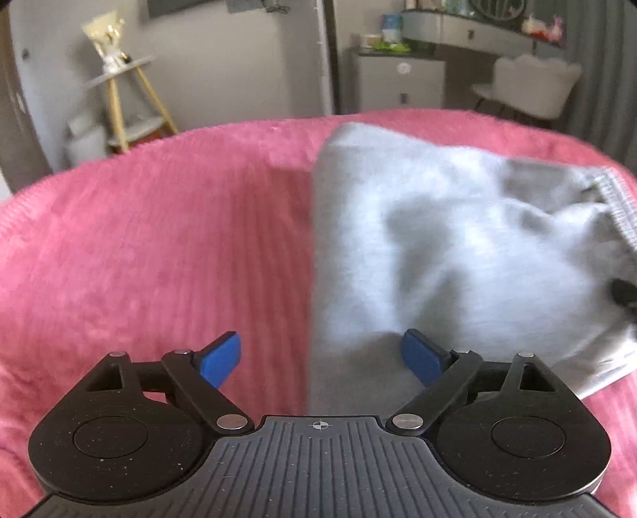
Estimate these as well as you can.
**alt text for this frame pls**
A two-fingered gripper over a gray garment on a pink bedspread, with bedroom furniture behind.

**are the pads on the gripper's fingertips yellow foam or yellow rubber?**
Neither, the pads are blue; can't be sure of the material.

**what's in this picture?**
A wrist-camera view of a dark gripper with blue fingertip pads facing a piece of gray clothing on a pink-covered bed, with a chair, drawers and a small lamp table in the background.

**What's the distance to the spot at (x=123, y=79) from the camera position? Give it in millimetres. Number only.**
1290

